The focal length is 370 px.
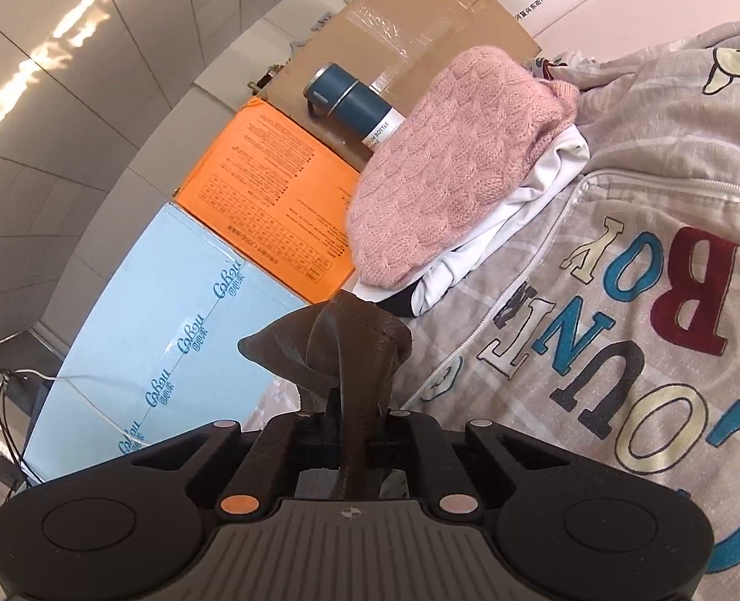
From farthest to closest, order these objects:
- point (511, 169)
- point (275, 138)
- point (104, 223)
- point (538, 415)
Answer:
1. point (104, 223)
2. point (275, 138)
3. point (511, 169)
4. point (538, 415)

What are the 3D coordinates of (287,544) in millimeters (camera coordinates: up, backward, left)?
(-37, -46, 12)

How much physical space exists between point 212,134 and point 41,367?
3092 mm

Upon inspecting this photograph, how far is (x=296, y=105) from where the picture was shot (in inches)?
18.68

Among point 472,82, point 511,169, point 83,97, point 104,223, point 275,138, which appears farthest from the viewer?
point 104,223

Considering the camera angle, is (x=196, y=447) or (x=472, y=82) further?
(x=472, y=82)

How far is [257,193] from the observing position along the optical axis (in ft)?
1.63

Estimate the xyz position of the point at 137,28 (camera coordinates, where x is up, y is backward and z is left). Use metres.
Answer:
(1.967, -1.719, 1.608)

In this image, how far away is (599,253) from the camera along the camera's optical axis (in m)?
0.16

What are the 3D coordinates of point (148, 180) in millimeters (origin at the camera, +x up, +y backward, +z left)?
(1310, -3336, 2357)

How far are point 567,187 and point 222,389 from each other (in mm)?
444

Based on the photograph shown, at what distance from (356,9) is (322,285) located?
0.44 m

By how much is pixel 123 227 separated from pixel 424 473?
168.17 inches

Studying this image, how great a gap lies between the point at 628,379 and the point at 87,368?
534 mm

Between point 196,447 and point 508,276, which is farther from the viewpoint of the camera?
point 508,276

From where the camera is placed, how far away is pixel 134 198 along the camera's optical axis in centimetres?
331.5

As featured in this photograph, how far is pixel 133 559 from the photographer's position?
1.42 inches

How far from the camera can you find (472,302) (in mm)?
240

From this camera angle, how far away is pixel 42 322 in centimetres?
309.1

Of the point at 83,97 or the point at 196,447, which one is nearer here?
the point at 196,447

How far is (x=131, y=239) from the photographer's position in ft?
11.02

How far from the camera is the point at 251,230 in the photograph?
0.51 metres

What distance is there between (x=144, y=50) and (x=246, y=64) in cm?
155.5
